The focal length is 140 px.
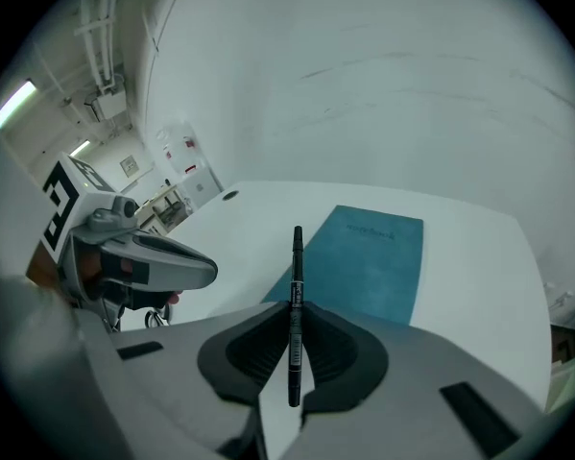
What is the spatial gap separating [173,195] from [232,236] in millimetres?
4713

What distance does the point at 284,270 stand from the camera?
0.21m

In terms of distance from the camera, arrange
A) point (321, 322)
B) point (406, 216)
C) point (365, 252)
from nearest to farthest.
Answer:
point (321, 322), point (365, 252), point (406, 216)

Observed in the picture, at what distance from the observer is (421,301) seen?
11.4 cm

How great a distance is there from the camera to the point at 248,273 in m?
0.22

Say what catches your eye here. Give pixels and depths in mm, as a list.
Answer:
- black pen (296, 301): 115 mm

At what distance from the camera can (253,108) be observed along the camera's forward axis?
0.54m

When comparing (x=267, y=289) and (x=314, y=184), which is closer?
(x=267, y=289)

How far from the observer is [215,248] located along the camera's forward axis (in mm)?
302

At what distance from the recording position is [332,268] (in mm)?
172

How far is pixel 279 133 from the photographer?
1.860 ft

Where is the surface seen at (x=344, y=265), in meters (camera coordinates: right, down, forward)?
(0.070, 0.044, 0.169)

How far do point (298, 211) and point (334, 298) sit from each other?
0.20 metres

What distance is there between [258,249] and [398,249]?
21.9cm

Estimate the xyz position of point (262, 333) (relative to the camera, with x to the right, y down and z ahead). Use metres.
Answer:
(-0.014, 0.058, 0.072)

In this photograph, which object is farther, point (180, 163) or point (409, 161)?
point (180, 163)

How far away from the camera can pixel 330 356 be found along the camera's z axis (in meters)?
0.07

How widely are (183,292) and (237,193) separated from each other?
0.38 metres
